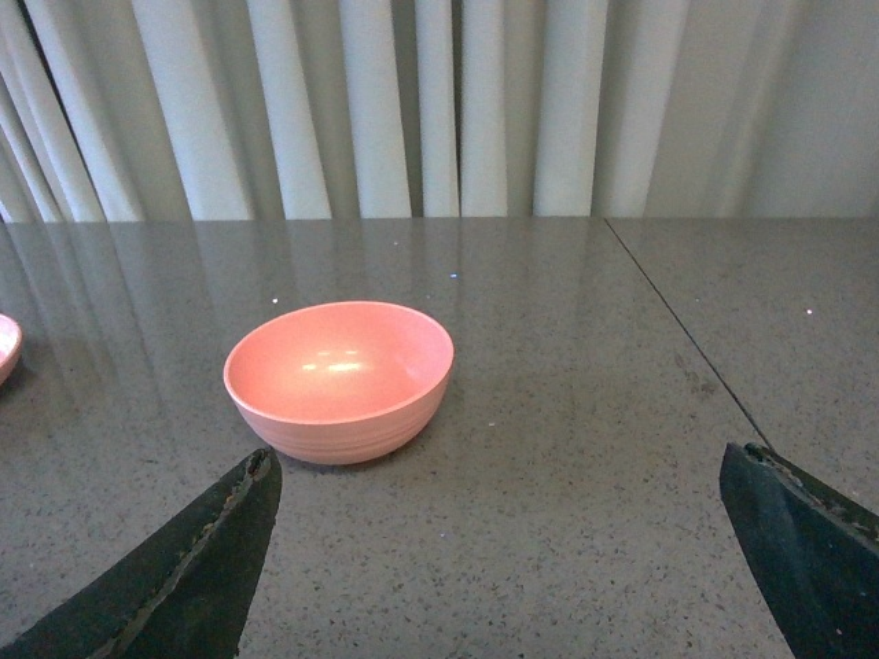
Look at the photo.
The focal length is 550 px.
How far forward, along the gripper's axis, is the bowl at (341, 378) from the tips of the jaws? Answer in inches. Looking down the gripper's axis, the fingertips are behind the bowl by 10.1in.
Which way should I jog the tool to line it up with the bowl, left or right? For alignment with the bowl, the direction of travel is left.
